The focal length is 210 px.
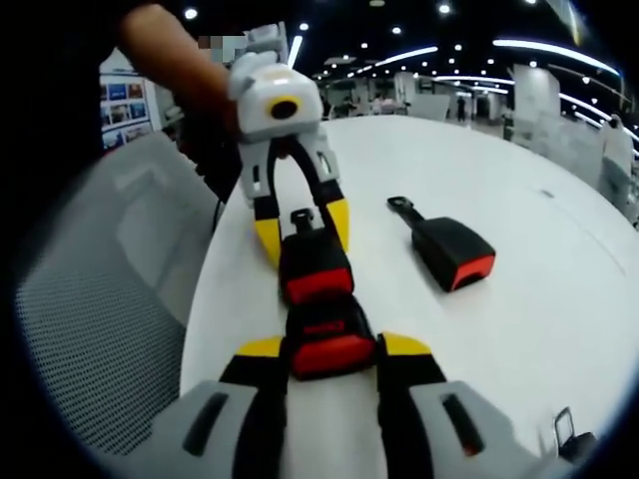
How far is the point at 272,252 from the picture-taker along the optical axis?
0.181 meters

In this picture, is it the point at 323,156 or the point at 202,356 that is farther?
the point at 323,156

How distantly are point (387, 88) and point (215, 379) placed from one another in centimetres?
650.6

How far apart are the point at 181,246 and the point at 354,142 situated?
55.7 centimetres

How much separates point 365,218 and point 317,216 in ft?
0.196

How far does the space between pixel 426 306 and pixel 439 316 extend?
0.042ft

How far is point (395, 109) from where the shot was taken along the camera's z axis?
4.067 meters

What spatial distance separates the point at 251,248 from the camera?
22.2cm

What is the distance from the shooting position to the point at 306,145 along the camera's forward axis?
0.619 ft

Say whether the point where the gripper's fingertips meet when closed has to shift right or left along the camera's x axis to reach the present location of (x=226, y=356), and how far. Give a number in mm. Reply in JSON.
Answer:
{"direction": "left", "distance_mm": 76}

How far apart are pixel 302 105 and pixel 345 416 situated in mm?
217

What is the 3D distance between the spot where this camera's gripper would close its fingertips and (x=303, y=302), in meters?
0.032

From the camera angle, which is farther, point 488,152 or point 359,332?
point 488,152

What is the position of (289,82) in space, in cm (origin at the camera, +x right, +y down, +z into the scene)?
(-2.9, -12.8, 12.8)

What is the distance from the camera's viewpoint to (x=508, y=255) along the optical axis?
0.159 meters

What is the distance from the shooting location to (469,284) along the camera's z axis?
13.8 cm

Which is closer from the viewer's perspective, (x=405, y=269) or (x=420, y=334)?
(x=420, y=334)

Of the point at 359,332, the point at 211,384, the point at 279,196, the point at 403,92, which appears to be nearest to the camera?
the point at 211,384

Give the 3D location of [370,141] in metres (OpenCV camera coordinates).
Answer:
(0.137, -0.321, 0.587)

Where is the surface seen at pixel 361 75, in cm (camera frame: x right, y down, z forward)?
(99.0, -475.5, 444.6)

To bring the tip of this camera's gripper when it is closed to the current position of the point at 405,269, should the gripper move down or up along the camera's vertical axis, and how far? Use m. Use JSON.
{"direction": "up", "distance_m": 0.041}

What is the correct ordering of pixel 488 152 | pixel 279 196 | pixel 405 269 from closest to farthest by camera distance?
pixel 405 269
pixel 279 196
pixel 488 152

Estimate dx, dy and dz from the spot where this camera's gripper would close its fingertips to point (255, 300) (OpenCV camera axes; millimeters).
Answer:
(-63, -16, 38)

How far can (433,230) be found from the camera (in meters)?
0.162

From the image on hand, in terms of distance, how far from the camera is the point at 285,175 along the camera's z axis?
15.93 inches

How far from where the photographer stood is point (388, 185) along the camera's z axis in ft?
1.005

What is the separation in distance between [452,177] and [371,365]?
0.351 m
